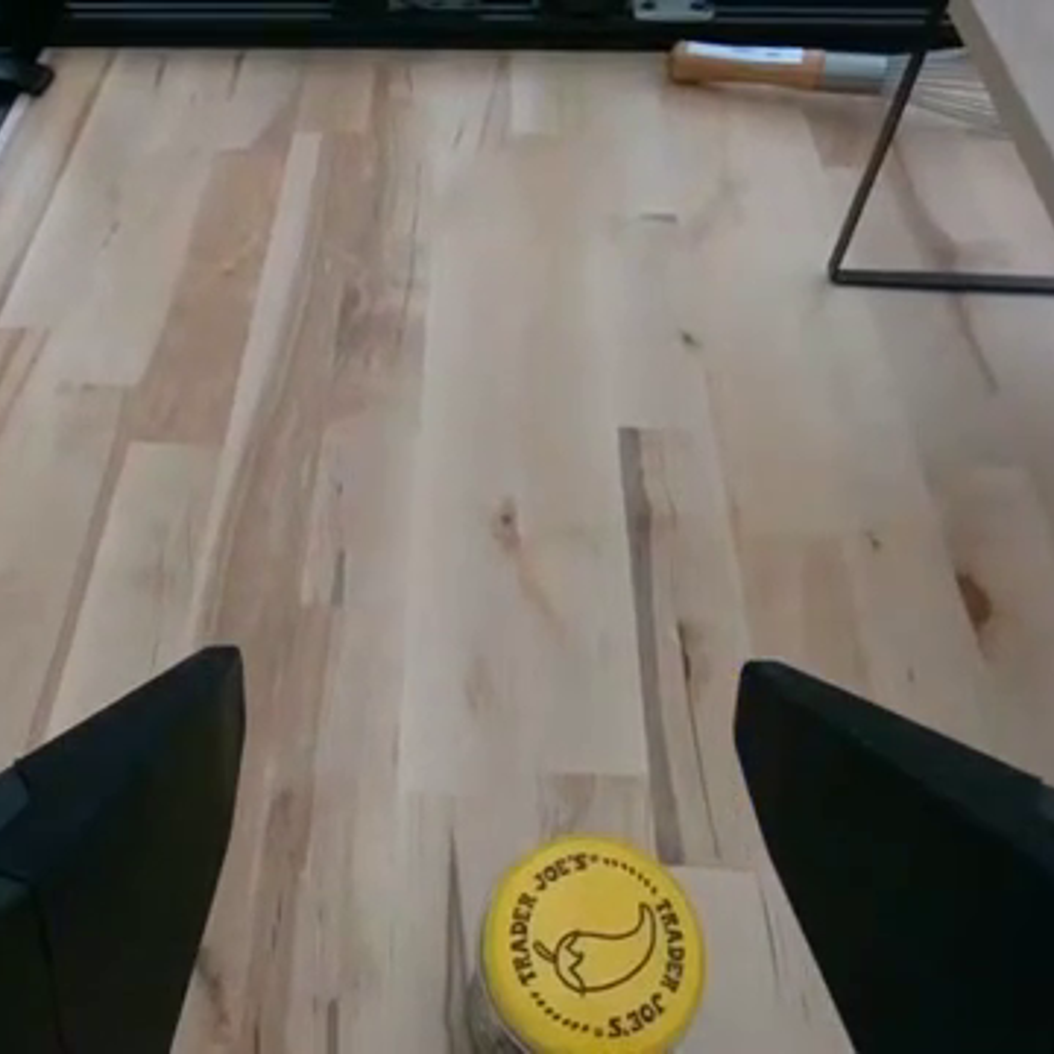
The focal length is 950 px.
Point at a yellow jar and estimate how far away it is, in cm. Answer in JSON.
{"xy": [589, 985], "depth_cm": 20.0}
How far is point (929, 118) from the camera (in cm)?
56.6
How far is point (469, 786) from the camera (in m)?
0.339
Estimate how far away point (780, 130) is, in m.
0.563
